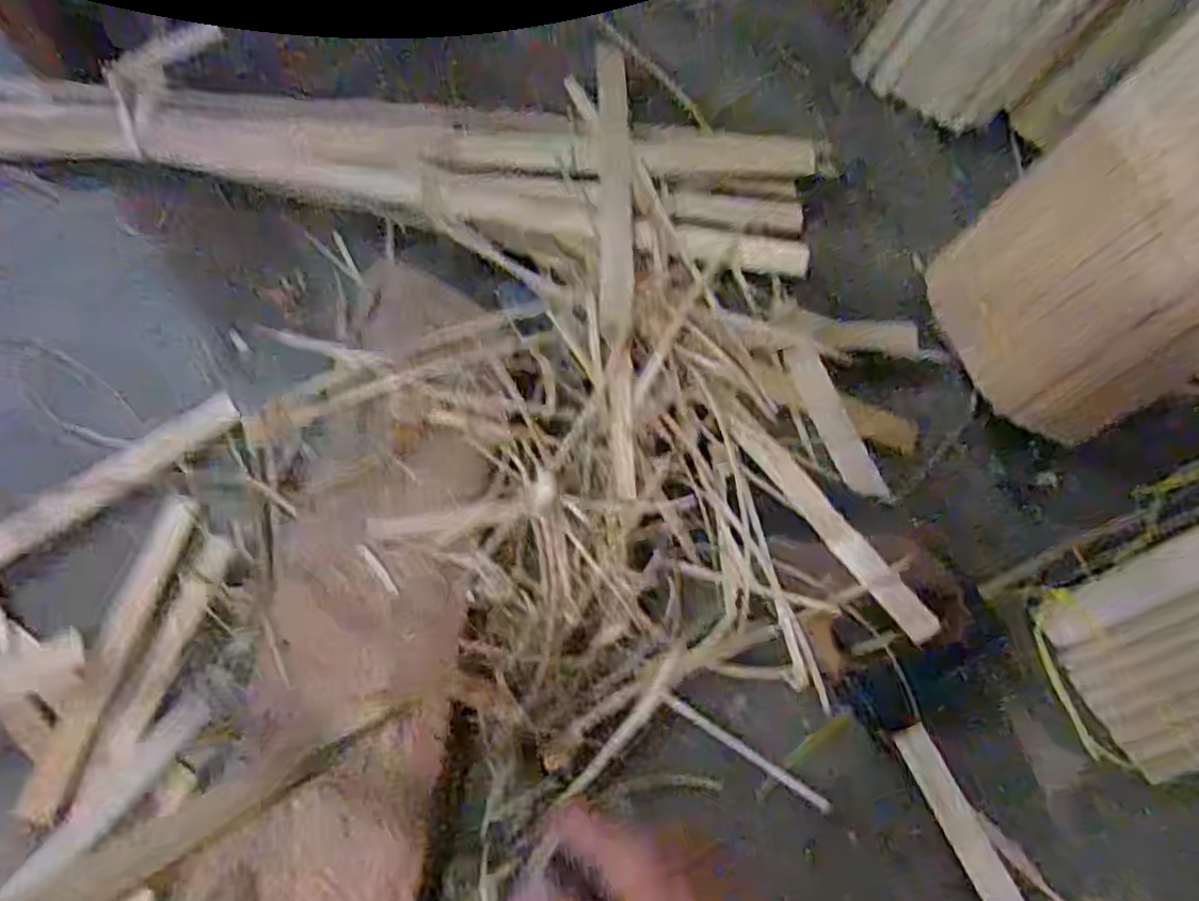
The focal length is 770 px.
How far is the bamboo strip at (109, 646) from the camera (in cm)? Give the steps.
Edges: (189, 497), (32, 825)
Actual size ≈ 23.4 cm
Size in the image = √((189 - 32)² + (825 - 497)²) = 364 px
Distance = focal length × actual size / size in the image = 770 × 23.4 / 364 = 49.5 cm
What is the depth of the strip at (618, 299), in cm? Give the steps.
Edges: (612, 47), (621, 500)
Actual size ≈ 32.6 cm
Size in the image = √((621 - 612)² + (500 - 47)²) = 453 px
Distance = focal length × actual size / size in the image = 770 × 32.6 / 453 = 55.4 cm
